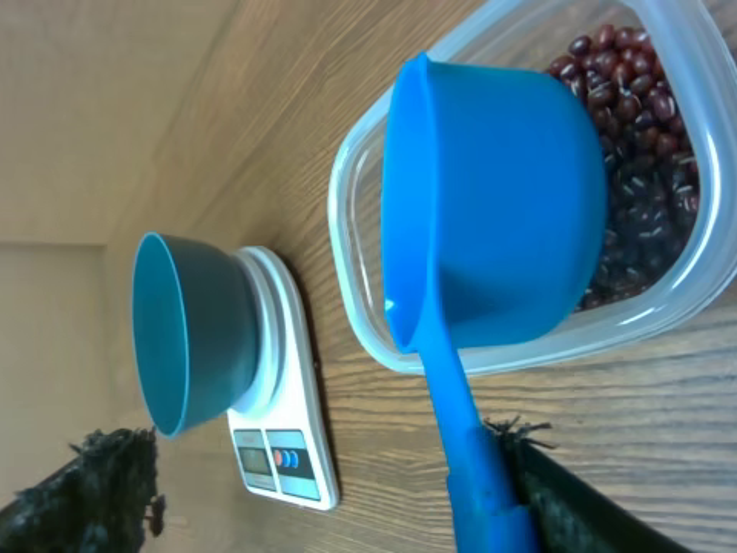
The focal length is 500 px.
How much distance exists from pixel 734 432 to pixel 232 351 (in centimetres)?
28.6

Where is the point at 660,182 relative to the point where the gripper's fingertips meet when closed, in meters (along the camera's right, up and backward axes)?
(0.098, 0.064, -0.066)

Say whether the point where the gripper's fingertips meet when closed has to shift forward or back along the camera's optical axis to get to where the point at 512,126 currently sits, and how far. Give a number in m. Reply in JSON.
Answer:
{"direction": "forward", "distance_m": 0.036}

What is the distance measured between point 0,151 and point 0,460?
2.076 feet

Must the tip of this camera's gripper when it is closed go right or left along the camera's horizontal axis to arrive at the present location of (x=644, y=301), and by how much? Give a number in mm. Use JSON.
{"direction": "right", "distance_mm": 80}

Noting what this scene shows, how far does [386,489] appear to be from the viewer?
13.23 inches

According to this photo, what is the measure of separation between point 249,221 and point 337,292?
159 millimetres

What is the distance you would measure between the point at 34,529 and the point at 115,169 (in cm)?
83.0

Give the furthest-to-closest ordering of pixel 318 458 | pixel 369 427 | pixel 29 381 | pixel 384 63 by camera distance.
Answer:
pixel 29 381 > pixel 318 458 > pixel 369 427 > pixel 384 63

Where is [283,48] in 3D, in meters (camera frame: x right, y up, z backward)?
(-0.073, 0.196, -0.421)

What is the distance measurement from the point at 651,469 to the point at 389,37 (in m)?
0.27

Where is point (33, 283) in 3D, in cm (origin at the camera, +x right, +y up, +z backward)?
(-72.7, -1.5, -101.3)

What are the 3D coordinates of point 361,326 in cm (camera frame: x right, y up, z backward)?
(-0.4, -2.3, -23.0)

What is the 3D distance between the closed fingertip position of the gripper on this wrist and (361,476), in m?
0.28

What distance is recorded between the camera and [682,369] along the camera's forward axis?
0.647 ft

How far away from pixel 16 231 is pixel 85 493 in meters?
1.08

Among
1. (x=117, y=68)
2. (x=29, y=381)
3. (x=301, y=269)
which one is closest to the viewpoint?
(x=301, y=269)

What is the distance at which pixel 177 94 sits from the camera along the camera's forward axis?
2.021ft

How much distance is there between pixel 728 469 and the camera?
0.19 metres

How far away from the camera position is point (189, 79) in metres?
0.59

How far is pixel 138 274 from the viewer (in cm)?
44.4

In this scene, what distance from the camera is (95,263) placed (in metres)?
1.11

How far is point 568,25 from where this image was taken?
17.4cm

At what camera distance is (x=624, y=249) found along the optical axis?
171mm

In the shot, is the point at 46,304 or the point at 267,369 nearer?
the point at 267,369

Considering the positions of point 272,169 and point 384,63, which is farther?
point 272,169

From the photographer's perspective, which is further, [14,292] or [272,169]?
[14,292]
